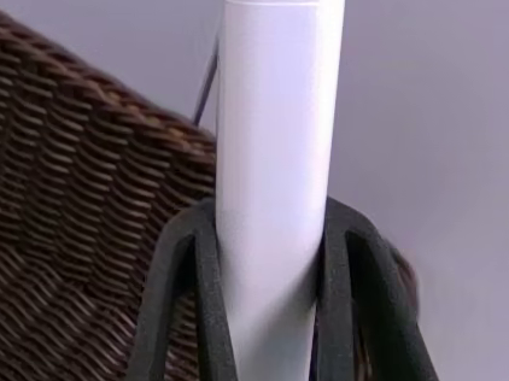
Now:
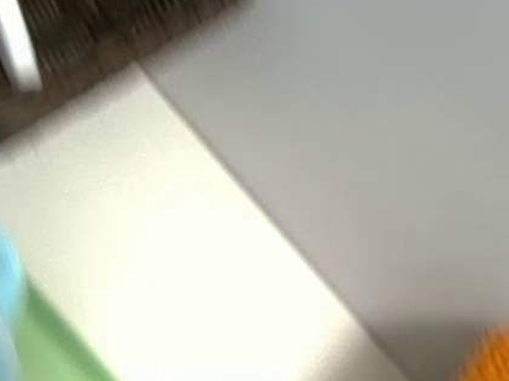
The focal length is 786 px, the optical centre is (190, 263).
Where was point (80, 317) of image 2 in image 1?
out of view
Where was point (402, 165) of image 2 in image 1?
out of view
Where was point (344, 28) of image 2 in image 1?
out of view
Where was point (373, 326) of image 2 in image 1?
out of view
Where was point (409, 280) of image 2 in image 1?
out of view
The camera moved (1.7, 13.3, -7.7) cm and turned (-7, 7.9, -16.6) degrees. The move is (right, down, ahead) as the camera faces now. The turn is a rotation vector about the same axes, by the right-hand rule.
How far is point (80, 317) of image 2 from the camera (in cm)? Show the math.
Match in image 1: out of view, so can't triangulate
Depth by eye ≈ 36.9 cm
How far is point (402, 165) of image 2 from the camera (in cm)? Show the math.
Match in image 1: out of view, so can't triangulate
Depth by eye ≈ 40.4 cm
